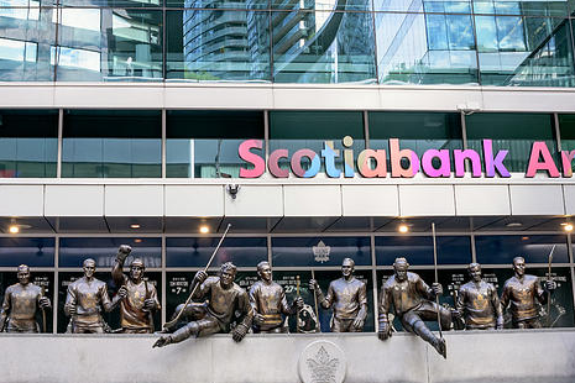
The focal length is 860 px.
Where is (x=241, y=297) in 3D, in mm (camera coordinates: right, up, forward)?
(-819, -1858, 15406)

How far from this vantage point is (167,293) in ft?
69.2

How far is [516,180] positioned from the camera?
20.7 metres

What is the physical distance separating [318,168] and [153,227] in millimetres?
4277

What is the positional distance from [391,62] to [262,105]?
136 inches

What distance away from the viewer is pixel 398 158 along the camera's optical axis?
21.0 m

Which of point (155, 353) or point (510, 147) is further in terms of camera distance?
point (510, 147)

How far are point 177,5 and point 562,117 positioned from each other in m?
10.1

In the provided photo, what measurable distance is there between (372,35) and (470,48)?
2.53 meters

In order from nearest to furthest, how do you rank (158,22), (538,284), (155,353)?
(155,353) < (538,284) < (158,22)

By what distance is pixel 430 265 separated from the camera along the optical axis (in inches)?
875

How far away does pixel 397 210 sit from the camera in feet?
65.5

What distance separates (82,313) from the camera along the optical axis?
16.6 meters

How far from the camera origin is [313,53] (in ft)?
69.9

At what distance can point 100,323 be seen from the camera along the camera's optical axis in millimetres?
16834

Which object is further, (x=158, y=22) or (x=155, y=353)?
(x=158, y=22)

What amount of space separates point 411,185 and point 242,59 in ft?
16.6

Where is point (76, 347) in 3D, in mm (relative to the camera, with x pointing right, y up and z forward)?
(-3677, -2715, 14996)

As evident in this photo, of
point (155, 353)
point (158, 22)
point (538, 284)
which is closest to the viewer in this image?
point (155, 353)

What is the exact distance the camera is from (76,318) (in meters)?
16.7

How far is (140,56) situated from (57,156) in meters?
3.15

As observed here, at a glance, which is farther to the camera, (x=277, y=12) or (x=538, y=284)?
(x=277, y=12)

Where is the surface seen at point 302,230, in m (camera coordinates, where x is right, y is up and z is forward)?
(0.35, -0.96, 21.77)
